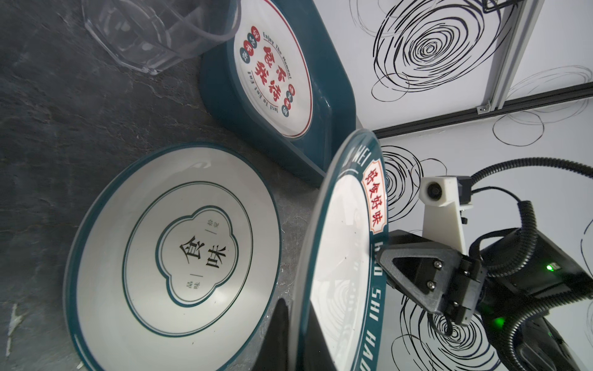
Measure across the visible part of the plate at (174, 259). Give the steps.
Real span ≈ 19.7 cm
Opposite edges: (69, 256), (279, 257)
Span in the image = √((279 - 69)² + (257 - 256)²) = 210 px
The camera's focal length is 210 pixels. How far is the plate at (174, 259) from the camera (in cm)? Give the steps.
Distance from the camera = focal length · real span / span in the image = 210 · 19.7 / 210 = 19.7 cm
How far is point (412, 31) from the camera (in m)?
0.535
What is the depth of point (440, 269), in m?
0.211
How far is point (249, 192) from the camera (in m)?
0.252
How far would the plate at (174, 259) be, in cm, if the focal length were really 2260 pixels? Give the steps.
Distance from the camera = focal length · real span / span in the image = 2260 · 19.7 / 210 = 212.0 cm
